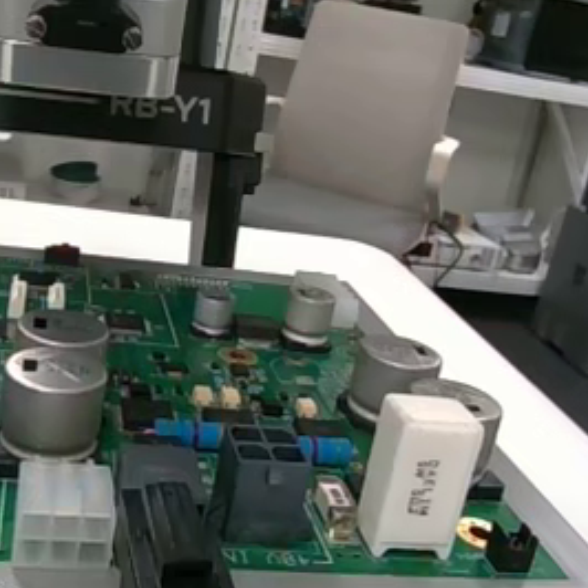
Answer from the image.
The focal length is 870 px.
Query: Does the black header measure less than 4 cm from side to side? Write 1 for yes and 0 for no.
Result: 1
Query: How far from the camera would you say the plug is in centimetres? No need to be exact. Just the number.
Result: 11
